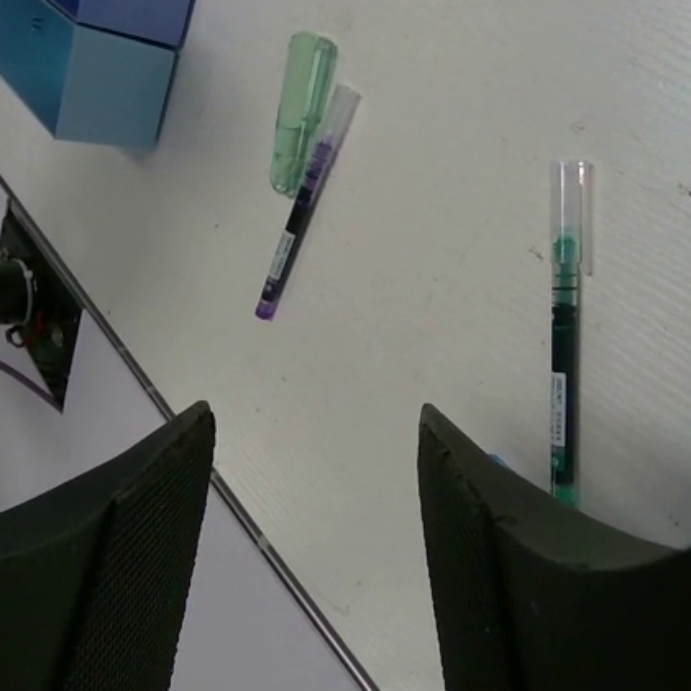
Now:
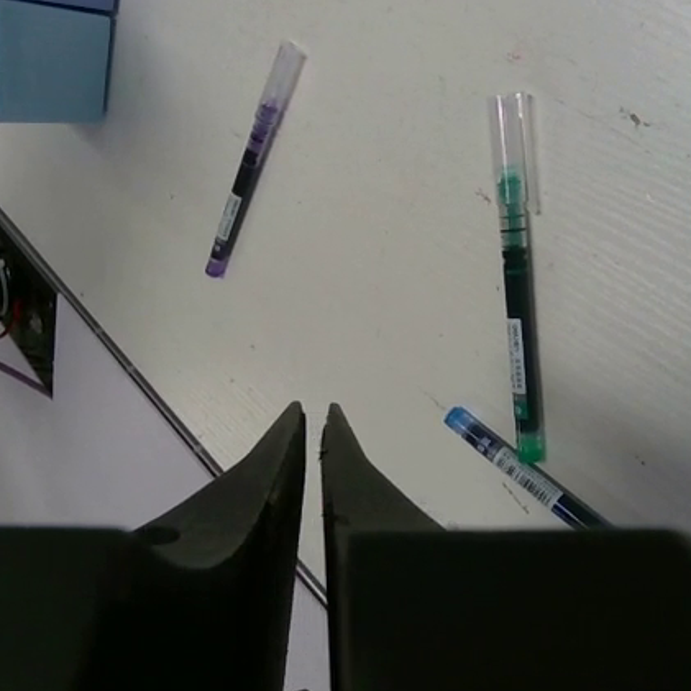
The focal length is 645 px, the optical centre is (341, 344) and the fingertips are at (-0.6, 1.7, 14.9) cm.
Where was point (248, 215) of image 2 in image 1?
[299, 254]
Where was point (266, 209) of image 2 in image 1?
[315, 247]
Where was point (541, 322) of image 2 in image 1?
[584, 378]
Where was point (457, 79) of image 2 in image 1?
[519, 142]
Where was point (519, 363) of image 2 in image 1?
[560, 416]
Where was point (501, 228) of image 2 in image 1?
[553, 286]
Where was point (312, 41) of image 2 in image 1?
[375, 90]
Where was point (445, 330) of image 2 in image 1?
[486, 378]
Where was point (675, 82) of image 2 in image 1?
out of view
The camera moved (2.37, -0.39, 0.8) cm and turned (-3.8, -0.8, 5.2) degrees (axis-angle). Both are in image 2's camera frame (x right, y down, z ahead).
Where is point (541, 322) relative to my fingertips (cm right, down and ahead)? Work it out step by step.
Match in image 1: (584, 378)
Lens distortion: small
Corrected for the turn = (584, 378) rotated by (3.8, 0.8, -5.2) degrees = (594, 313)
Disparity in x = 594 - 541 = 53 px
Pixels from centre = 594 - 341 = 253 px
Depth = (focal length × move right - pixels from centre × move ahead) / disparity = (645 × 2.37 - 253 × 0.8) / 53 = (1528.65 - 202.4) / 53 = 1326.25 / 53 = 25.0 cm
Right of the camera = (x - centre x) × depth / focal length = (541 - 341) × 25.0 / 645 = 7.8 cm
Down from the camera = (y - centre y) × depth / focal length = (322 - 344) × 25.0 / 645 = -0.9 cm
From the fingertips = (right, down, depth) - fingertips = (7.8, -0.9, 25.0) - (-0.6, 1.7, 14.9) = (8.4, -2.6, 10.1) cm
Is that point where the fingertips would close? no
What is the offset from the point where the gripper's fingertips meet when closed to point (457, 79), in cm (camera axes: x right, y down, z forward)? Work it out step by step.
Match in image 1: (519, 142)
Lens distortion: small
Corrected for the turn = (519, 142) rotated by (3.8, 0.8, -5.2) degrees = (512, 77)
Disparity in x = 512 - 457 = 55 px
Pixels from centre = 512 - 341 = 171 px
Depth = (focal length × move right - pixels from centre × move ahead) / disparity = (645 × 2.37 - 171 × 0.8) / 55 = (1528.65 - 136.8) / 55 = 1391.85 / 55 = 25.3 cm
Right of the camera = (x - centre x) × depth / focal length = (457 - 341) × 25.3 / 645 = 4.6 cm
Down from the camera = (y - centre y) × depth / focal length = (79 - 344) × 25.3 / 645 = -10.4 cm
From the fingertips = (right, down, depth) - fingertips = (4.6, -10.4, 25.3) - (-0.6, 1.7, 14.9) = (5.2, -12.1, 10.4) cm
Is that point where the fingertips would close? no
